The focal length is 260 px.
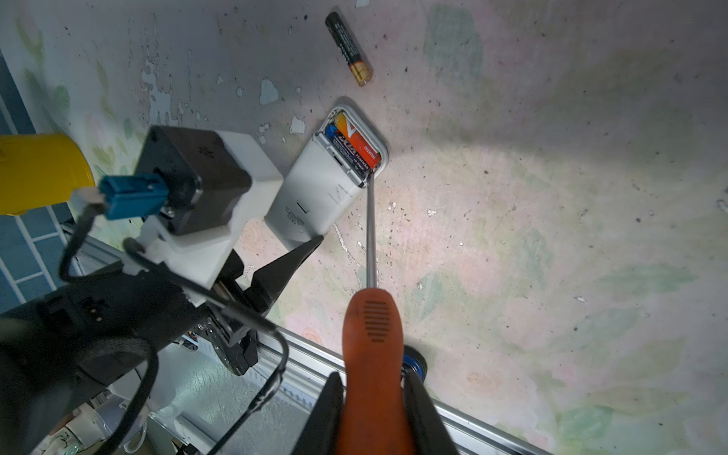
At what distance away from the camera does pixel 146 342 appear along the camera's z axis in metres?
0.130

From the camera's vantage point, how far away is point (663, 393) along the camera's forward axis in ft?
0.573

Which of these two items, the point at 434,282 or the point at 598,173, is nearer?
the point at 598,173

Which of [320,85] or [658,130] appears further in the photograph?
[320,85]

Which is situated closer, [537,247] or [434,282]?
[537,247]

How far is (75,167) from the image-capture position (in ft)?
1.200

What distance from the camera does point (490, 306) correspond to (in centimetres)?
20.3

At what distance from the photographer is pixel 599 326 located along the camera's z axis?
0.176m

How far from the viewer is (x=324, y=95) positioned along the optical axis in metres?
0.195

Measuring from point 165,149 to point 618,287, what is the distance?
25.1cm

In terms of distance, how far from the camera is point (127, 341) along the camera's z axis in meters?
0.124

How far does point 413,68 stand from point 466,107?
0.042 meters

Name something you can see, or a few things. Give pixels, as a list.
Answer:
- screwdriver (372, 327)

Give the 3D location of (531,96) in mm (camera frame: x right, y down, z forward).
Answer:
(92, -76, 147)

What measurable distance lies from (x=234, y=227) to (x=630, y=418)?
299mm

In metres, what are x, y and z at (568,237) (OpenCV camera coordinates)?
(0.127, -0.001, 0.165)

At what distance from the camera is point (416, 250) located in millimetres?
211

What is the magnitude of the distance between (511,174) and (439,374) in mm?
183
